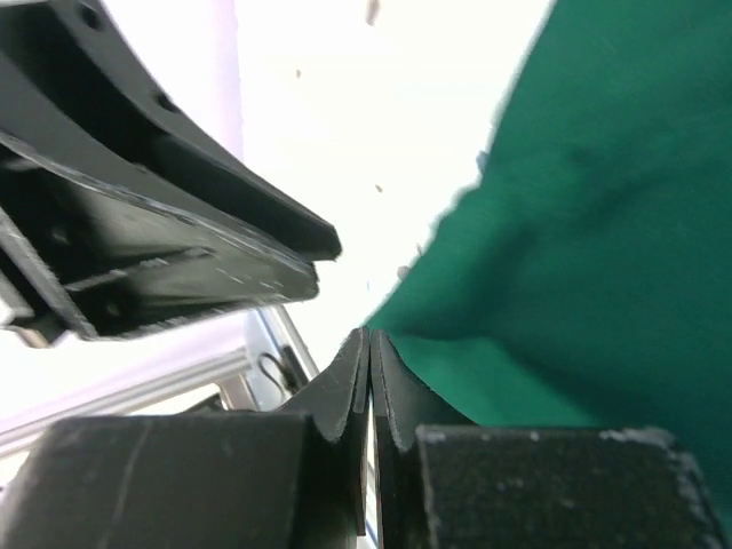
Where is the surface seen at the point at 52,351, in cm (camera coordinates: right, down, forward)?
(-45.8, 9.9, 63.0)

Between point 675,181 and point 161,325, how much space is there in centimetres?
15.7

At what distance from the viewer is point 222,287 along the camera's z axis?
14.5 cm

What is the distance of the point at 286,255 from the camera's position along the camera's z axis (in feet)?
0.454

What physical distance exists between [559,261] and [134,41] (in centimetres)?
46.0

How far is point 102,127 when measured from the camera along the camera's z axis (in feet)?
0.495

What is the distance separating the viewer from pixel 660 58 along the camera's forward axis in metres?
0.107

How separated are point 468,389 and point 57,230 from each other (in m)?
0.143

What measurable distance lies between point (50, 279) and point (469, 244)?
0.131m

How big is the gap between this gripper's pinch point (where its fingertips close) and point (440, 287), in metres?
0.028

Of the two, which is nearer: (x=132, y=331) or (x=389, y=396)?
(x=389, y=396)

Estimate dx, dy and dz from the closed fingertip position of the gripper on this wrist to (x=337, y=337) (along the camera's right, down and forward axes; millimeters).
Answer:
(-33, 34, 266)

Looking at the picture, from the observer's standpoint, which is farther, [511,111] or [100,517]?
[511,111]

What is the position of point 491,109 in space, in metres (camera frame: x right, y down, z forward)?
(0.047, -0.069, 0.180)

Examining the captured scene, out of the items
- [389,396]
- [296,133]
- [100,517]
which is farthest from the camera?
[296,133]

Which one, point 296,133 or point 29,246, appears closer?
point 29,246

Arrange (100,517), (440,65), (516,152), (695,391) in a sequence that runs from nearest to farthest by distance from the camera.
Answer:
(100,517) → (695,391) → (516,152) → (440,65)

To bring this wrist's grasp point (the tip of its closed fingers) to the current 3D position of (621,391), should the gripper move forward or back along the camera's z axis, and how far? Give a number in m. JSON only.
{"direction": "back", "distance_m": 0.027}

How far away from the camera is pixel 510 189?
5.04 inches

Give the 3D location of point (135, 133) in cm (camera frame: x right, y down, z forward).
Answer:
(-8.0, -5.0, 15.0)

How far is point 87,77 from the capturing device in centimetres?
14.3

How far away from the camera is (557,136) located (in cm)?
12.1

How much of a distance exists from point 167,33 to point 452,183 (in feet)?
1.215

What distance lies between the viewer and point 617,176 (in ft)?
0.365

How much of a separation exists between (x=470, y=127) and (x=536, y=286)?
91mm

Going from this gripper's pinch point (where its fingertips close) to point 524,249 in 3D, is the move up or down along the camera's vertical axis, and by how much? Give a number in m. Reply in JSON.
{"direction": "up", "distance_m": 0.027}

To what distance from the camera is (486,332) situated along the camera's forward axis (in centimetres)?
14.9
